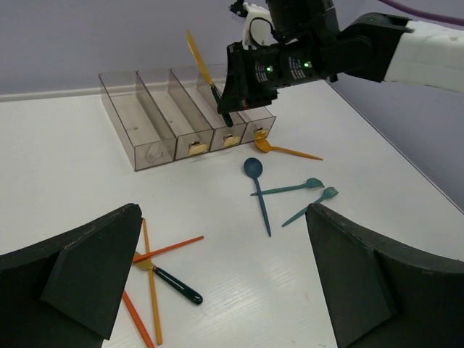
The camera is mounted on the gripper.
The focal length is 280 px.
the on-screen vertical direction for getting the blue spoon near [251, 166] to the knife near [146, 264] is down
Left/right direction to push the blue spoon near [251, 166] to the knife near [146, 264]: left.
